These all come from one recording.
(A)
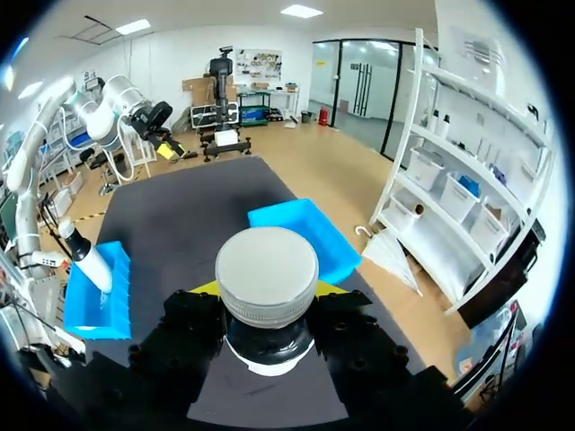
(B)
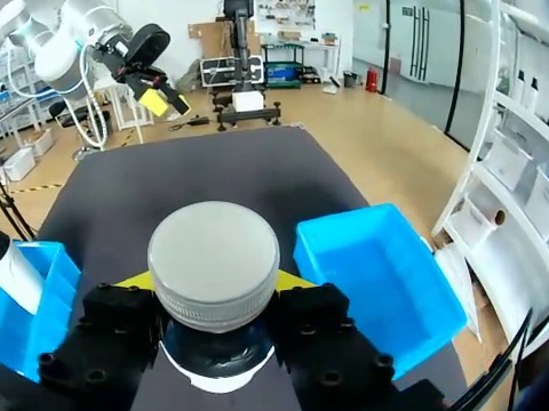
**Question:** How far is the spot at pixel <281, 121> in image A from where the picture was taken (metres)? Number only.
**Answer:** 4.00

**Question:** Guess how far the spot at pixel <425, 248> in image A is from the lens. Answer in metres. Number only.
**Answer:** 1.17

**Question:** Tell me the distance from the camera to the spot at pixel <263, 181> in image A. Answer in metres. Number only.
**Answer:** 0.68

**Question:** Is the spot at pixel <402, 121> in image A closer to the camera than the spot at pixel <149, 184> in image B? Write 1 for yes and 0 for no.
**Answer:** 0

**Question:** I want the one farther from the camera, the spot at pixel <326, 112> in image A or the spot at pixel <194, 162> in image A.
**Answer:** spot at pixel <326, 112> in image A

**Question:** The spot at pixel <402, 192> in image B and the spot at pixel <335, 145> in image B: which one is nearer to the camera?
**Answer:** spot at pixel <402, 192> in image B

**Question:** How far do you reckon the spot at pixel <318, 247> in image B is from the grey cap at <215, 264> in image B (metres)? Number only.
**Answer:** 0.29

